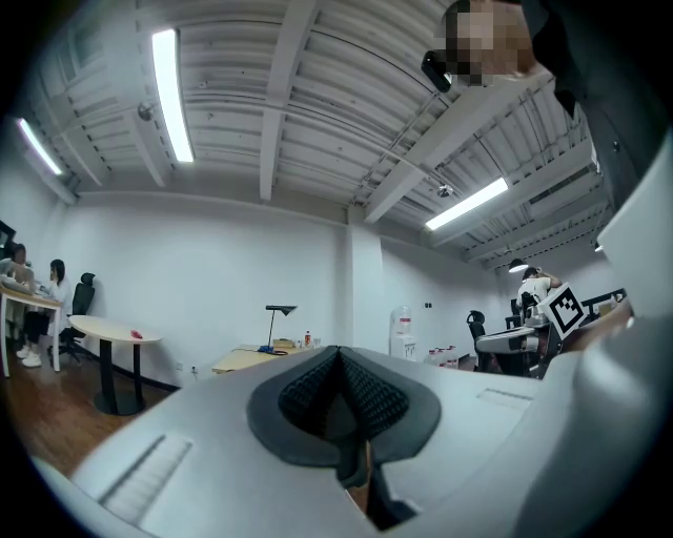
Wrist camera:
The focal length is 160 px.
(1) Camera-to-table seen at <247, 360> range? Measure in m.
Solution: 1.02
(2) Camera-to-point <340, 199> range? Measure in m.
Solution: 2.64
(3) Camera-to-point <389, 174> range? Measure in m.
Solution: 2.02
